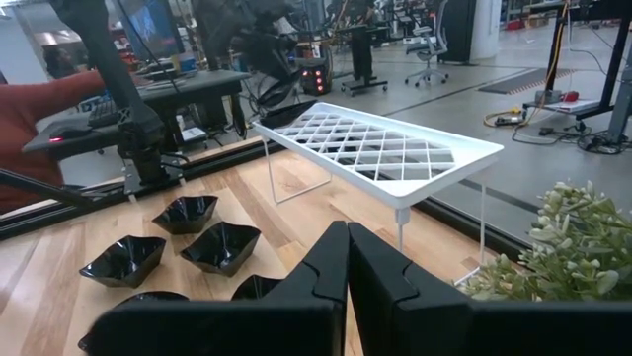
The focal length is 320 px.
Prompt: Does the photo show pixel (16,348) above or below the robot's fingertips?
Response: below

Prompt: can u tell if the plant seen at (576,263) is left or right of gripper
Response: right

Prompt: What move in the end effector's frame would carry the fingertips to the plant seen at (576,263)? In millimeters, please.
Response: 97 millimeters right, 23 millimeters down and 15 millimeters forward

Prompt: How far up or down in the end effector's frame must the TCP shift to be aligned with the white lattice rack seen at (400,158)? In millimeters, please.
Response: 43 millimeters down

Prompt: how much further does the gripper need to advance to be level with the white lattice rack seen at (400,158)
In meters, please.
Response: 0.23 meters

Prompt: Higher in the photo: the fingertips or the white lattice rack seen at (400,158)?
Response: the white lattice rack seen at (400,158)

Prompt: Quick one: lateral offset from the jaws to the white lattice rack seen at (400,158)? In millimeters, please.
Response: 77 millimeters right

